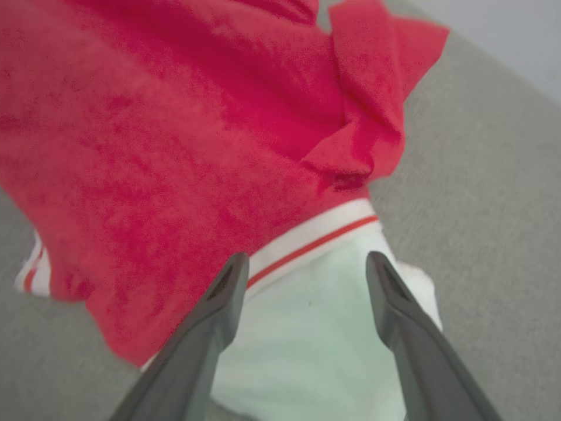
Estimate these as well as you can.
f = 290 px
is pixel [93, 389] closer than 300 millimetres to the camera Yes
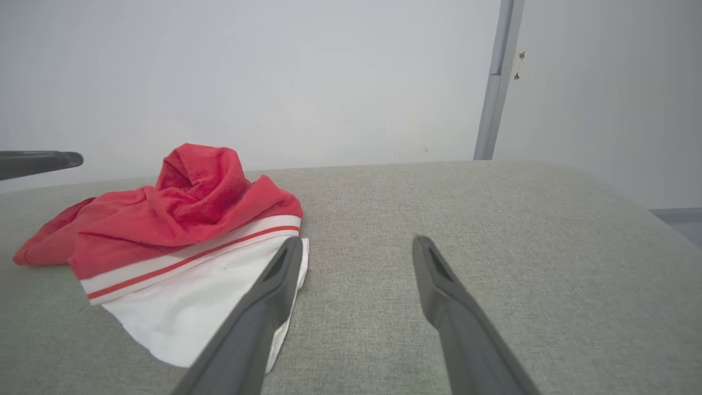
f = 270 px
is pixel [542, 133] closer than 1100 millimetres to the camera Yes
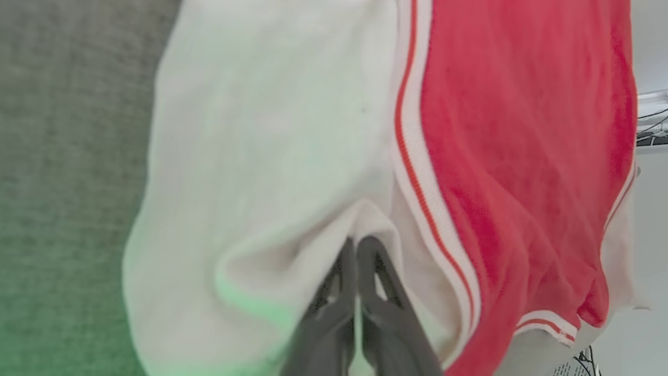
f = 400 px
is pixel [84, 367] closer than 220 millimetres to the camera Yes
